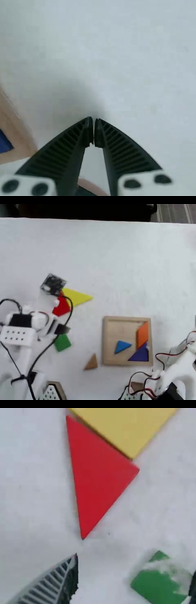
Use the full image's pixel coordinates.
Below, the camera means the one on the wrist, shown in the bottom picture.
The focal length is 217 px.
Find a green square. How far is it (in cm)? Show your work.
Position in the image: (159, 588)
Endpoints: (148, 601), (177, 564)
Size in pixels = √((177 − 148)² + (601 − 564)²) = 47 px
Real size ≈ 3.4 cm
Depth = focal length × real size ÷ size in pixels = 217 × 3.4 ÷ 47 = 15.7 cm
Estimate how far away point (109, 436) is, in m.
0.152
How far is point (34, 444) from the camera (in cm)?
17.1
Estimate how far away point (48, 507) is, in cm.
17.3
